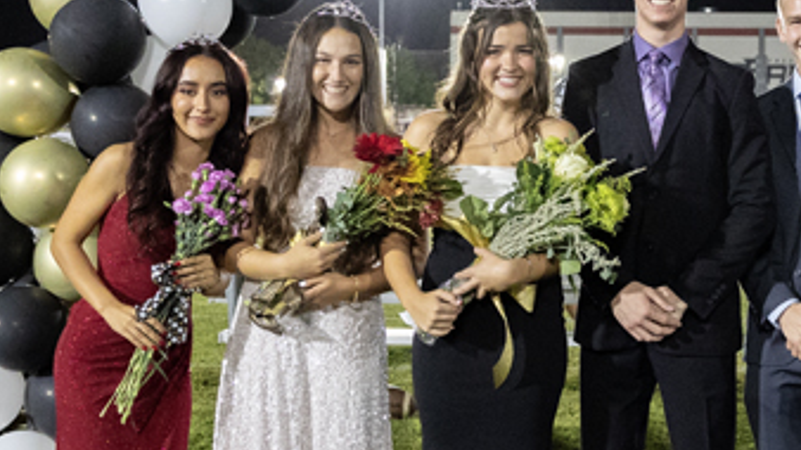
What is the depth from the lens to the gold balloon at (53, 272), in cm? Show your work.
Edges: (51, 230), (51, 293)
Physical size across the view: about 25.1 cm
Apparent size = 293 - 230 = 63 px
Focal length: about 1210 px
Depth = focal length * physical size / apparent size = 1210 * 25.1 / 63 = 482.1 cm
